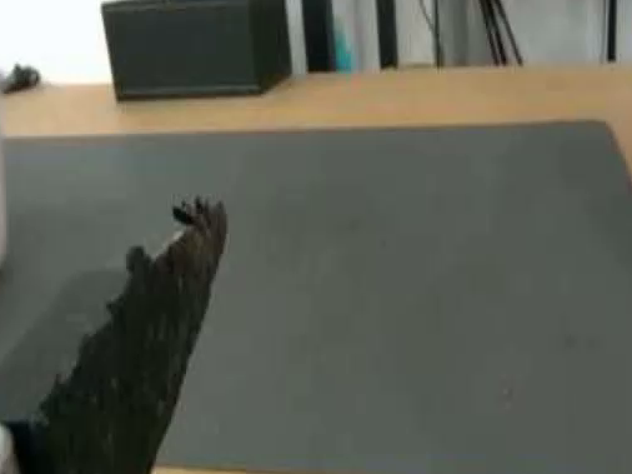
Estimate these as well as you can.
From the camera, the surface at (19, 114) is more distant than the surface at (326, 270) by 47.1cm.
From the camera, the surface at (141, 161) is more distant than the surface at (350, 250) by 20.9cm.
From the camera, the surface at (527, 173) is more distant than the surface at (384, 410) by 19.1cm.
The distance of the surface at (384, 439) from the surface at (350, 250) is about 15.4cm.
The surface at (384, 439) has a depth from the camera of 25.6cm.
